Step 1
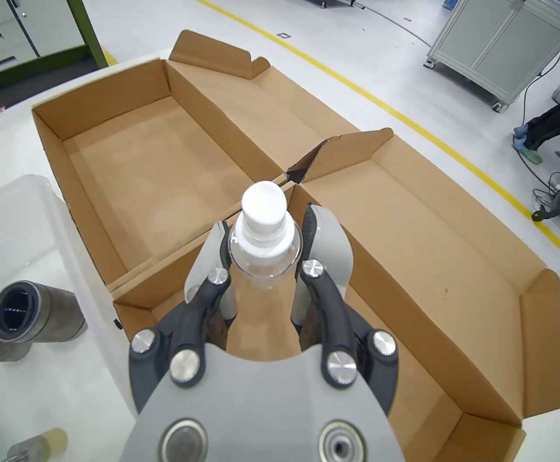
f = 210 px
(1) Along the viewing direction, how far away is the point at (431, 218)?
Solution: 0.32 m
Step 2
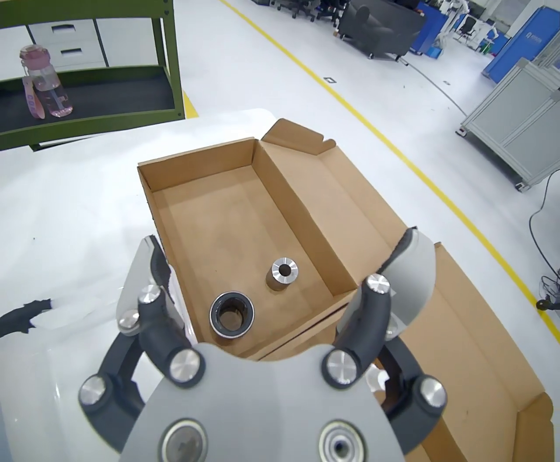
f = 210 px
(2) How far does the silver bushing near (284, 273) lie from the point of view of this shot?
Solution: 0.31 m
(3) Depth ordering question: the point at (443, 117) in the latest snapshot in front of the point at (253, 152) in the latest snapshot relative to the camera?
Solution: no
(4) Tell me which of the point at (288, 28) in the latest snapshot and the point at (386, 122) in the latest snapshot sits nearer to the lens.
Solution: the point at (386, 122) in the latest snapshot
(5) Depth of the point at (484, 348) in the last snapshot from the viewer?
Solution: 0.34 m
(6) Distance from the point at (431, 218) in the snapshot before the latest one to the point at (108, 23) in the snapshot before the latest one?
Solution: 2.95 m
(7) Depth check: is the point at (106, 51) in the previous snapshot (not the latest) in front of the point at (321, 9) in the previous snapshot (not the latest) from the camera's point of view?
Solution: yes
